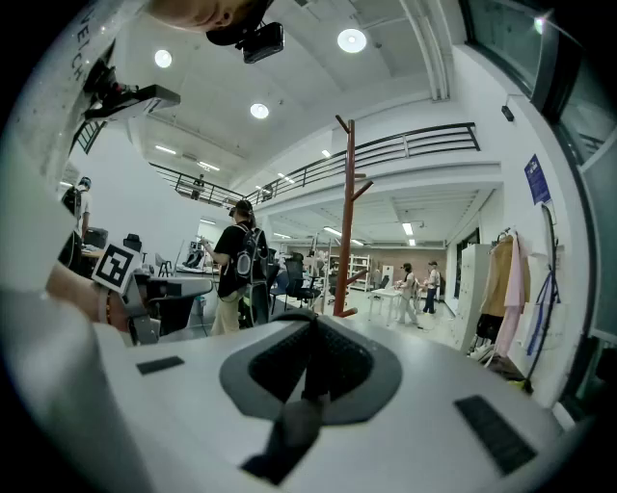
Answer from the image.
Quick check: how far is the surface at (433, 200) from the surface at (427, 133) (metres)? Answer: 1.455 m
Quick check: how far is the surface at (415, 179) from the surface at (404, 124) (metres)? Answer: 1.594 m
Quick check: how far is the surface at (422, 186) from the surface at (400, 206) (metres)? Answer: 1.442 m
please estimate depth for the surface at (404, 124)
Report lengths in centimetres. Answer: 229.7 cm
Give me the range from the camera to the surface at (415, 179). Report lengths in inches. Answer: 78.2 in
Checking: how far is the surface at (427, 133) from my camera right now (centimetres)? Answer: 195.0 cm
